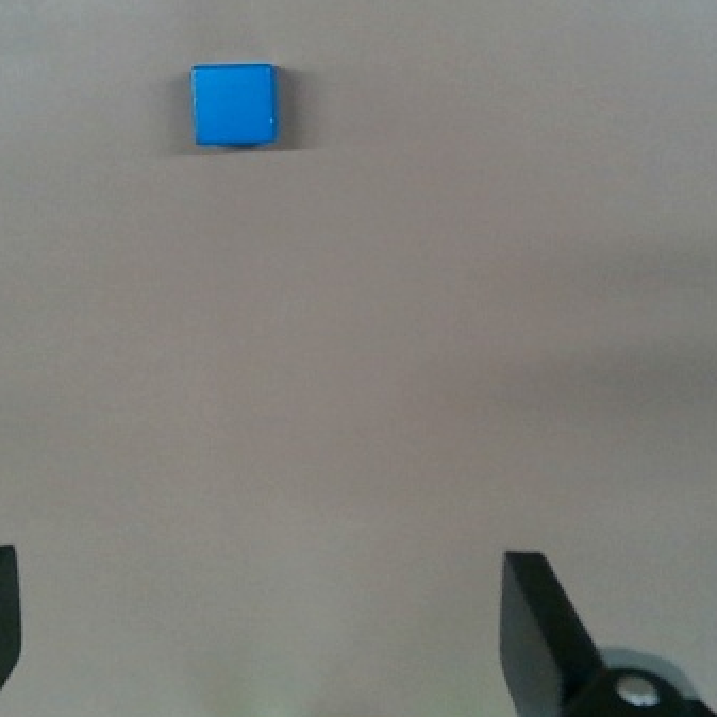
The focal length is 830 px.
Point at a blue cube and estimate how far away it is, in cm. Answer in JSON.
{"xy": [237, 92], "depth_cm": 50.8}
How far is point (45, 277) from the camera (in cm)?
58.4
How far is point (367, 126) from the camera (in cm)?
55.7
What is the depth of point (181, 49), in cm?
54.8
